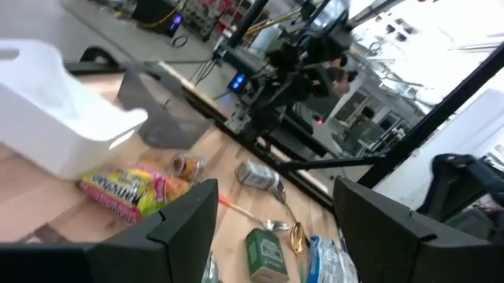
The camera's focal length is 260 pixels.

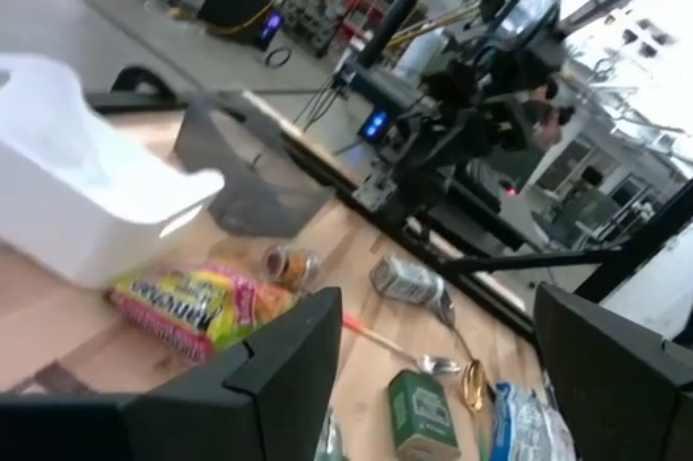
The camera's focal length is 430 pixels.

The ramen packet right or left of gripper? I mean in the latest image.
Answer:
left
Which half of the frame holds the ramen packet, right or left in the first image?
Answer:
left
